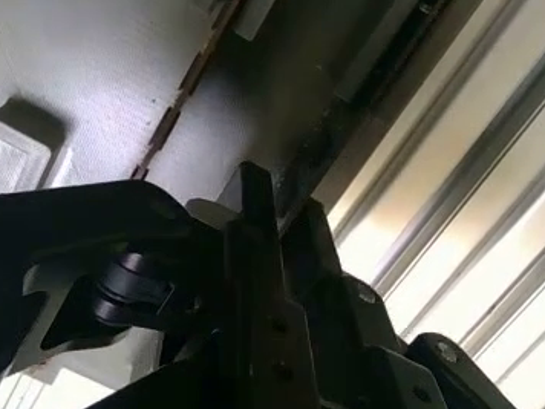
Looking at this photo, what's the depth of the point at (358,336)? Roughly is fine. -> ~10 centimetres
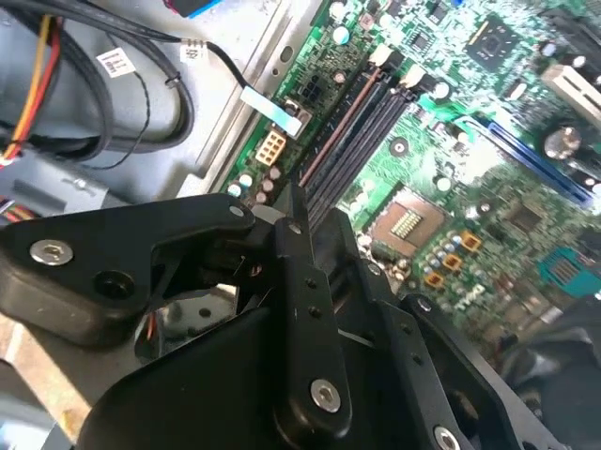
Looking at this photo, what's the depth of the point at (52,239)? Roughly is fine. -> ~7 centimetres
